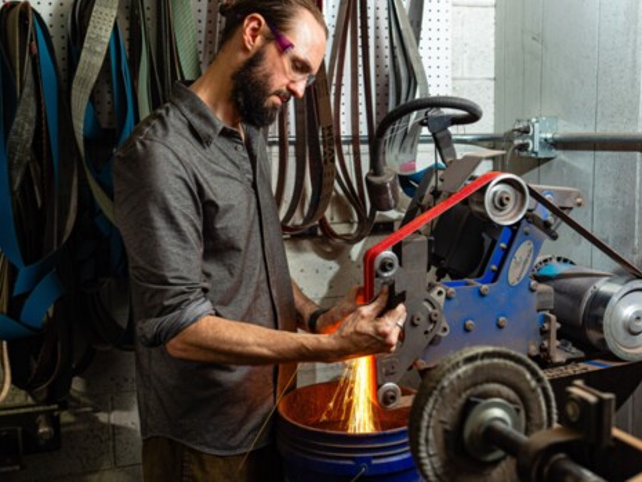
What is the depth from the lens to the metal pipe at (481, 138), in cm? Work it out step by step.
Opposite edges: (453, 140), (504, 137)
True span across the view ≈ 16.4 cm
Apparent span = sqrt((504 - 453)^2 + (140 - 137)^2) = 51 px
Focal length ≈ 680 px
Distance from the camera = focal length * true span / apparent span = 680 * 16.4 / 51 = 218.7 cm
